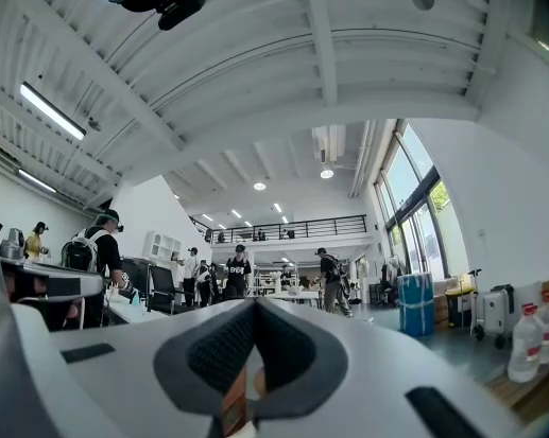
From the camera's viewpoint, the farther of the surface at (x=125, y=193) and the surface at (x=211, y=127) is the surface at (x=125, y=193).
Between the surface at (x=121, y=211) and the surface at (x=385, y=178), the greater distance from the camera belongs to the surface at (x=385, y=178).
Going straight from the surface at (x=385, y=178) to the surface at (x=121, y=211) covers 7.5m.
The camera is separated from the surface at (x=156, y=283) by 1.8m.
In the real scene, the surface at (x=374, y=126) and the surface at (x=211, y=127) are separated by 4.6m, point to point.
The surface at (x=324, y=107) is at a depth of 1.5m.
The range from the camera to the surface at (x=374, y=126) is 4.0m.
